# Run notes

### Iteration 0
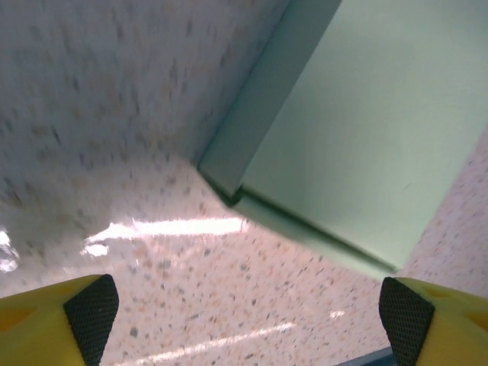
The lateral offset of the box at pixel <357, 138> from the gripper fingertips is 1.5 inches to the right.

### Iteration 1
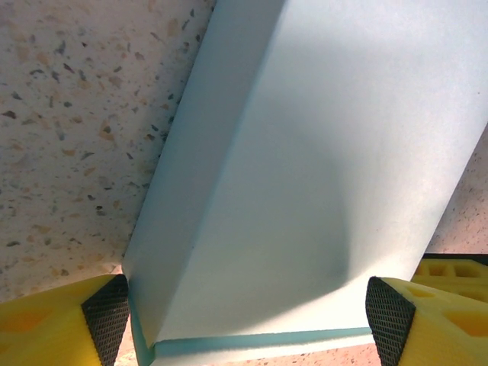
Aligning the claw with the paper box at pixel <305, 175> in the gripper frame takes 0.6 inches to the right and 1.6 inches up.

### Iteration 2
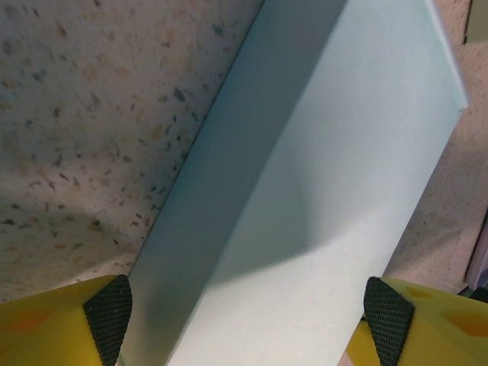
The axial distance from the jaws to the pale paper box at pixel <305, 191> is 0.2 inches.

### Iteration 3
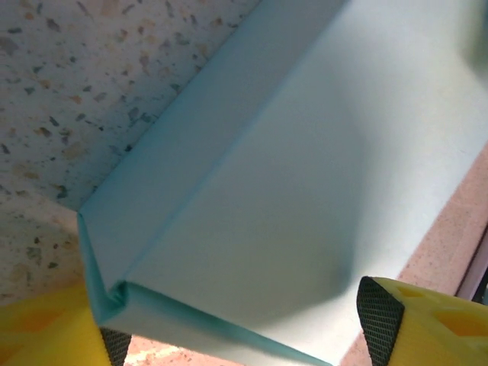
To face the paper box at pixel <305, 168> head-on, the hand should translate 0.5 inches to the right and 1.7 inches up.

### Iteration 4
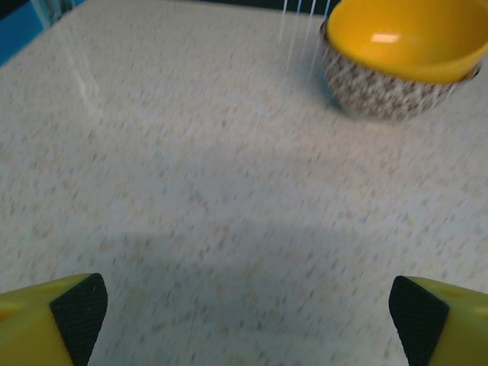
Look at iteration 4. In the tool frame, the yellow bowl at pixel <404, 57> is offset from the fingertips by 5.2 inches to the right, 2.1 inches up and 8.2 inches forward.
